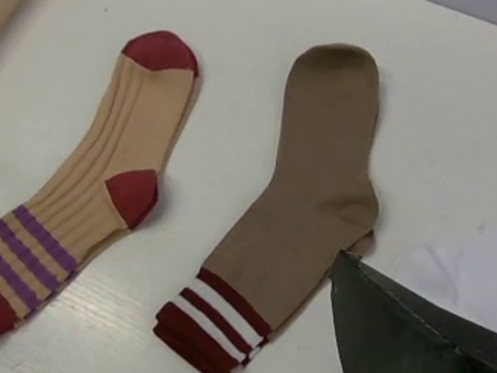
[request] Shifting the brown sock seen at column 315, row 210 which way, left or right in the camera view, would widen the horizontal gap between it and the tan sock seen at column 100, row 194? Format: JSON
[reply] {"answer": "right"}
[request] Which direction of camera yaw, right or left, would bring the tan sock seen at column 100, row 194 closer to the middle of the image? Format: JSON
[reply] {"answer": "left"}
